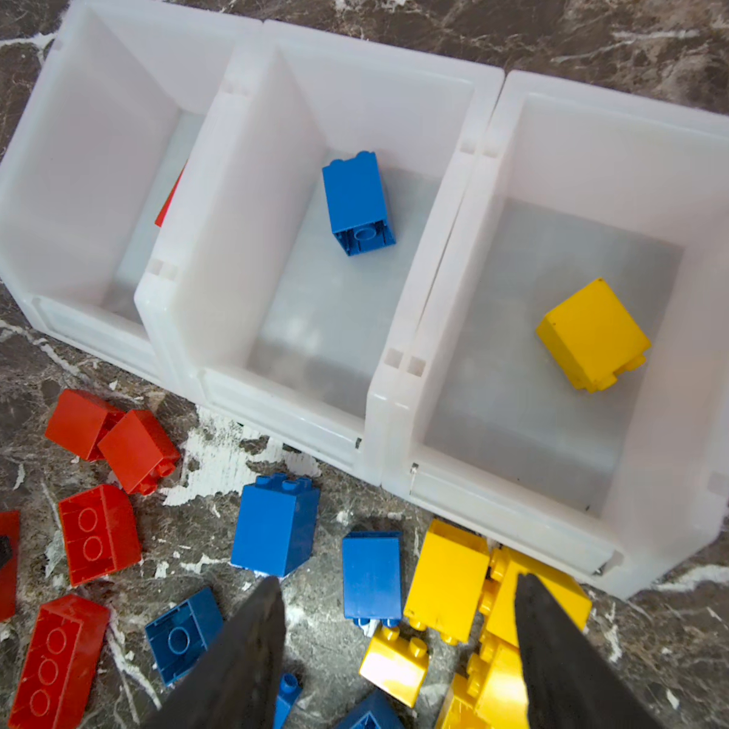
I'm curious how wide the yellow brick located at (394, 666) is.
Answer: About 3.2 centimetres across.
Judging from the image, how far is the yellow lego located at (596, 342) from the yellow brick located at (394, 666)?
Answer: approx 18.2 centimetres
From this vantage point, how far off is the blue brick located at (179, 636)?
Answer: The blue brick located at (179, 636) sits about 22.9 centimetres away.
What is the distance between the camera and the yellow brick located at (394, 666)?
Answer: 20.9 centimetres.
